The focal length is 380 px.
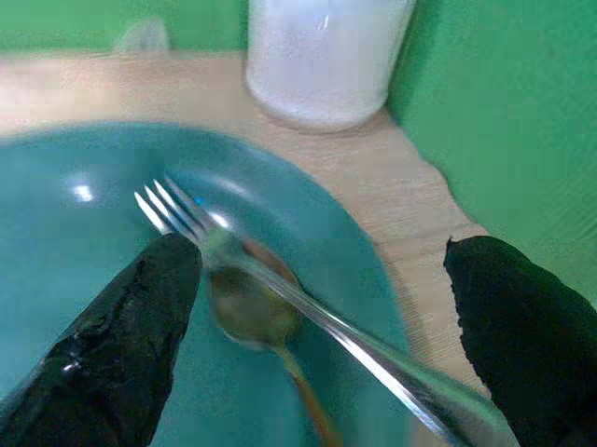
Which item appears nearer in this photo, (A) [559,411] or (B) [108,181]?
(A) [559,411]

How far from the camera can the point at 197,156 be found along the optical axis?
18.9 centimetres

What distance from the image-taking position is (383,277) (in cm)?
15.3

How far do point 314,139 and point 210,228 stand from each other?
0.11 metres

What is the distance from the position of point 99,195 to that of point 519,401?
18.5 centimetres

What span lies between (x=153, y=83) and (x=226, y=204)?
0.493ft

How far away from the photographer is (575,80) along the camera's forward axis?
15.0 centimetres

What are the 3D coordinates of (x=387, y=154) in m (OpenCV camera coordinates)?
(0.061, -0.045, 0.255)

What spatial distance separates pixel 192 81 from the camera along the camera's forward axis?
283 millimetres

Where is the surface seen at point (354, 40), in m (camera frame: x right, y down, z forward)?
(0.034, -0.107, 0.223)

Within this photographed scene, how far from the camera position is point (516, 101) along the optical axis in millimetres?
176

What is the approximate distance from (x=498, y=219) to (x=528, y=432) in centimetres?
14.6

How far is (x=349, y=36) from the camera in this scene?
221 mm

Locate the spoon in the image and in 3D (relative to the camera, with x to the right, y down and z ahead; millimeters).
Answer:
(243, 312), at (-20, 35, 146)

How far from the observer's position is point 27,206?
0.582ft

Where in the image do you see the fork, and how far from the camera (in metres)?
(280,289), 0.153 metres

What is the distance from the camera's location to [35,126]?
0.23 metres

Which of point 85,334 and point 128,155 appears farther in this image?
point 128,155

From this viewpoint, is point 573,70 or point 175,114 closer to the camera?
point 573,70
